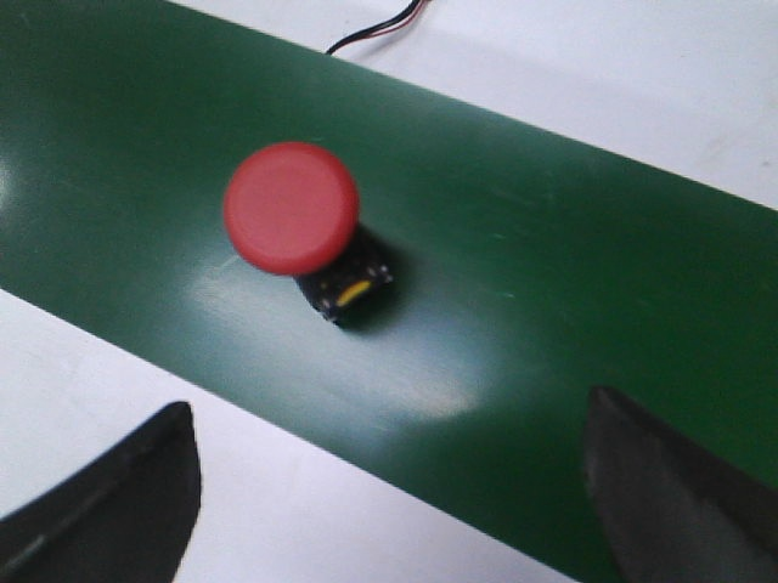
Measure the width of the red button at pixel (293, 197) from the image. That'd be about 3.6 centimeters.
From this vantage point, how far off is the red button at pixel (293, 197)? It's about 15.9 centimeters away.
